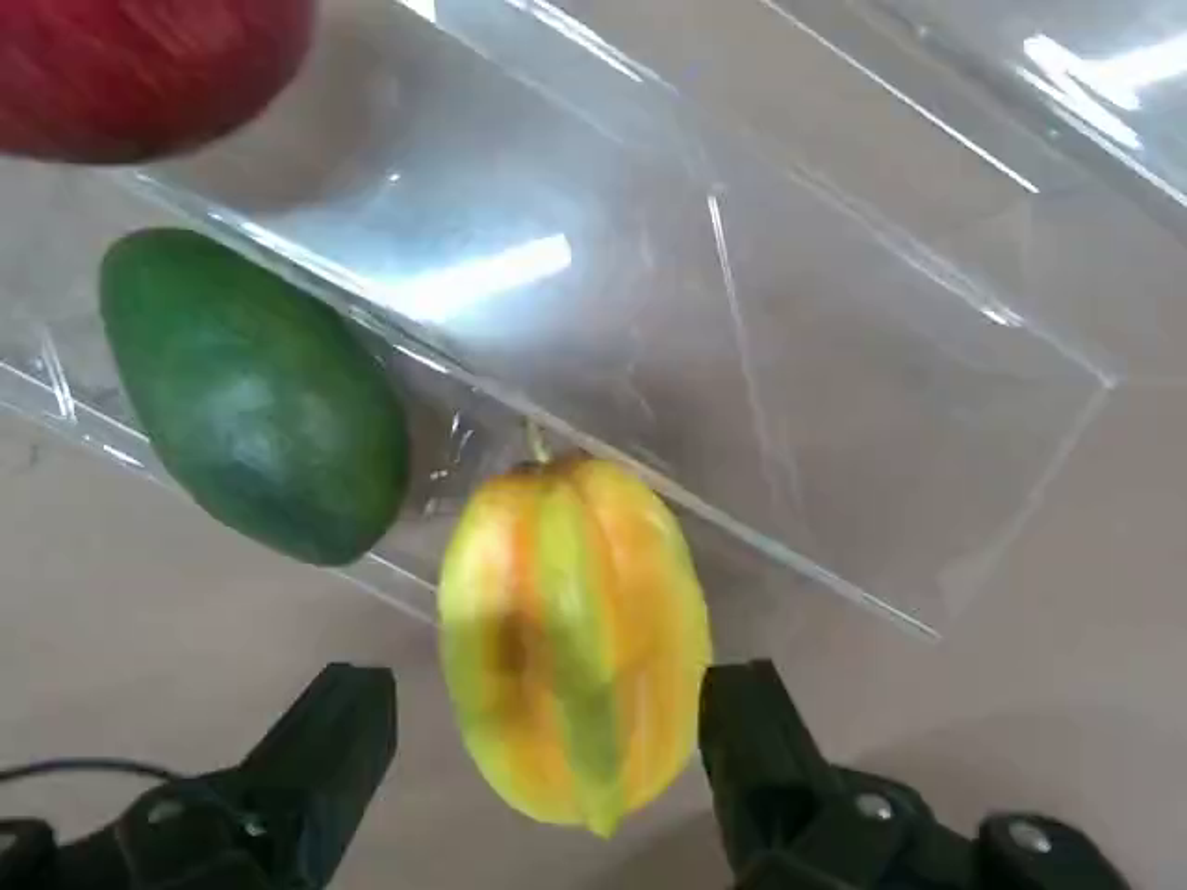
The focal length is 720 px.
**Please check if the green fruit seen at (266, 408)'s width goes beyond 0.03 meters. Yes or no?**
Yes

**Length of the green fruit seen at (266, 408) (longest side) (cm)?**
9.6 centimeters or so.

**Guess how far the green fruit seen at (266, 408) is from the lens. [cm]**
16.3 centimeters, roughly.

